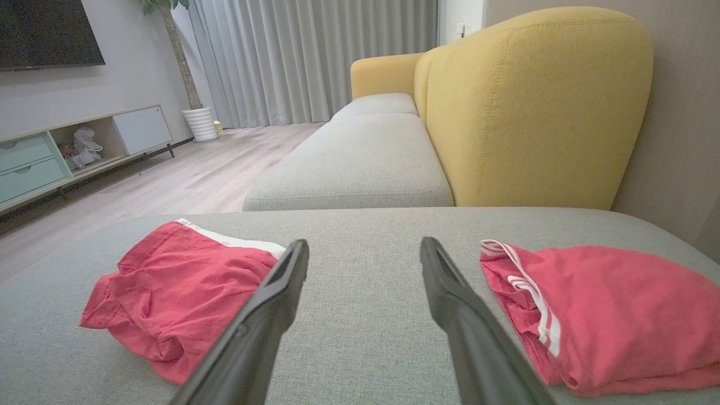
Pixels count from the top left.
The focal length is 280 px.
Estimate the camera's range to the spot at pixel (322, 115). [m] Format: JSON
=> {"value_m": 3.794}
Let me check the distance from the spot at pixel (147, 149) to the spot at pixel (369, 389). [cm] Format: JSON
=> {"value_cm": 298.5}
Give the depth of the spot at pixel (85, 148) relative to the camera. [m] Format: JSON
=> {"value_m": 2.039}
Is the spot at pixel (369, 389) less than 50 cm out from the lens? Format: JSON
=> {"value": true}
